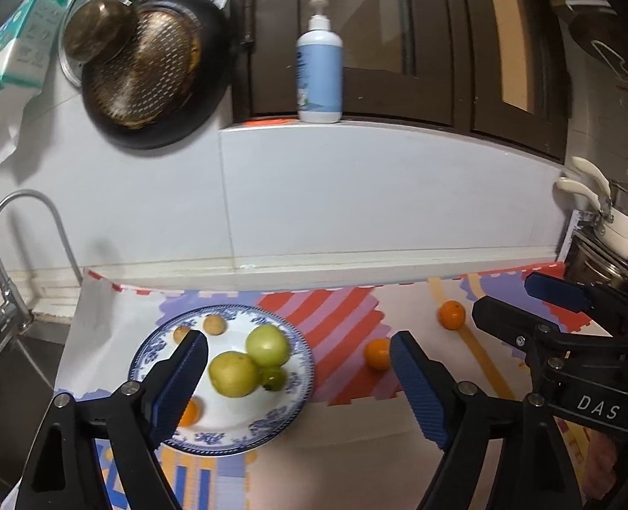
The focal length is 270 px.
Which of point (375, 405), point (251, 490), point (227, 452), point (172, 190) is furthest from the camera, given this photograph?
point (172, 190)

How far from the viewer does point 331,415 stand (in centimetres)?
23.0

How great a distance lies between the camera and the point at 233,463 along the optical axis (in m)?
0.178

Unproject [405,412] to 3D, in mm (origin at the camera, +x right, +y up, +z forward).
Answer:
(96, -159, 230)

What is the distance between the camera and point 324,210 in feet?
1.199

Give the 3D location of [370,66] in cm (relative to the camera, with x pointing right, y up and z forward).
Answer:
(9.2, 29.3, 33.7)

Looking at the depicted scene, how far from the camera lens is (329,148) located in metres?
0.324

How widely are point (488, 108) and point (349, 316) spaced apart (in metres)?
0.449

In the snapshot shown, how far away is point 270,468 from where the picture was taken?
0.584 ft

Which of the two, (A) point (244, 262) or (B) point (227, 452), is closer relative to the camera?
(B) point (227, 452)

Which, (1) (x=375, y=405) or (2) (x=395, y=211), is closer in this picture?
(1) (x=375, y=405)

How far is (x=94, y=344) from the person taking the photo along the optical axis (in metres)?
0.269

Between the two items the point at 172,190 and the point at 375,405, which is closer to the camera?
the point at 375,405

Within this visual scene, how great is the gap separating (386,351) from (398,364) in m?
0.180

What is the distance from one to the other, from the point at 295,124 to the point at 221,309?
0.868 ft

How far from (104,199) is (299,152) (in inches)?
11.87

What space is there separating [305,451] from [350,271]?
262mm

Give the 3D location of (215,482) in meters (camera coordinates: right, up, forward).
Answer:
(-0.082, -0.196, 0.157)

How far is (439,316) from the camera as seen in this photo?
1.122 feet

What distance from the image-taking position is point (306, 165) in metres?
0.333

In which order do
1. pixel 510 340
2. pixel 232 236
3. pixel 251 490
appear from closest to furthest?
pixel 510 340
pixel 251 490
pixel 232 236

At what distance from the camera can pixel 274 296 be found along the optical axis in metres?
0.389

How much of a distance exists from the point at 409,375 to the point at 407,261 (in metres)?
0.343
